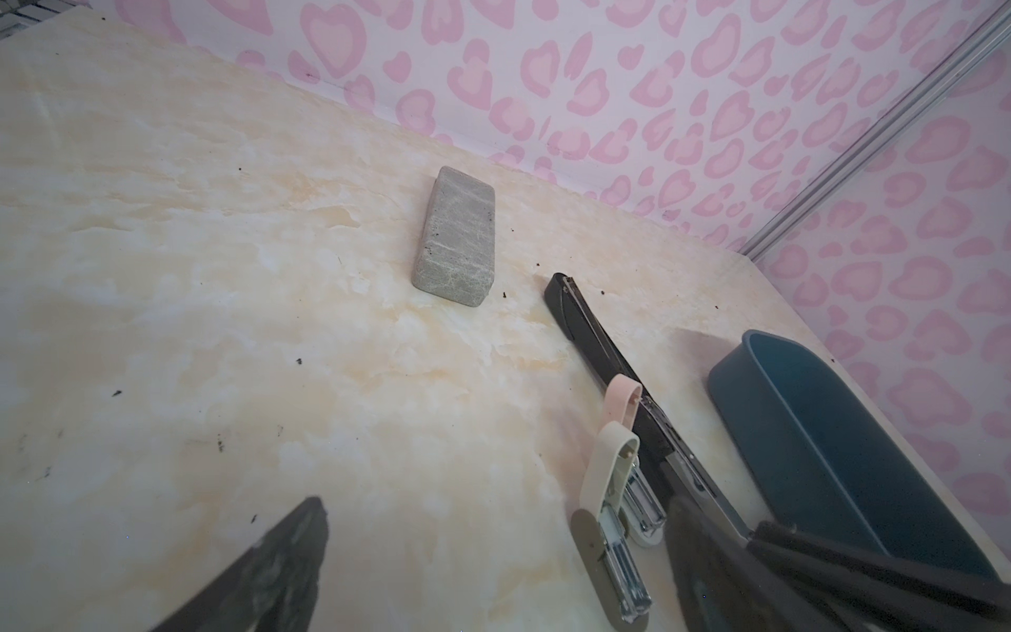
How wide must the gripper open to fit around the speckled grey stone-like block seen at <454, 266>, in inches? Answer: 2.6 inches
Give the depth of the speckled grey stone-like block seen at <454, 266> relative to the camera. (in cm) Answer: 29.2 centimetres
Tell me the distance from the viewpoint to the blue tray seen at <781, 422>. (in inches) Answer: 12.4 inches
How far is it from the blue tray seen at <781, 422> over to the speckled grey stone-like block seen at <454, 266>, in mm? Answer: 316 millimetres
